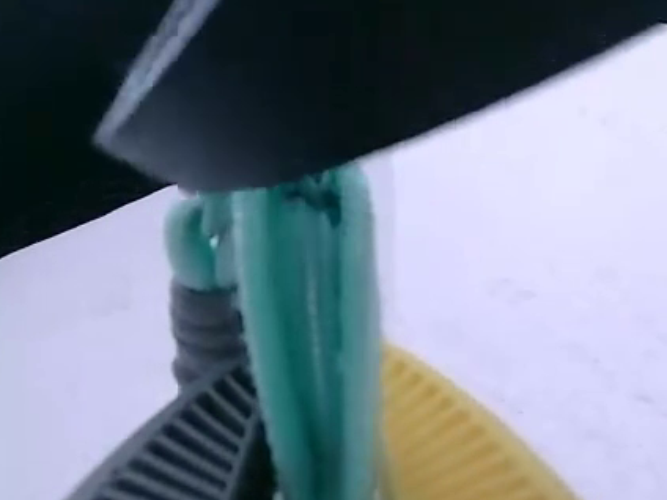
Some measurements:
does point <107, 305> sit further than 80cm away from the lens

No

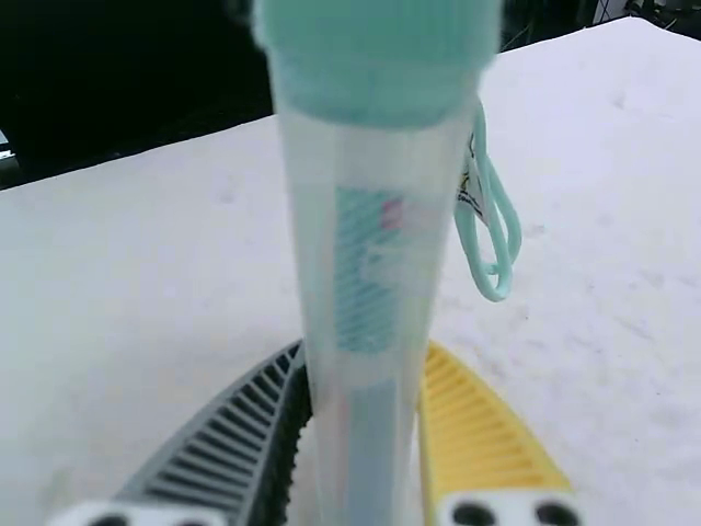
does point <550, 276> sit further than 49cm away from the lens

No

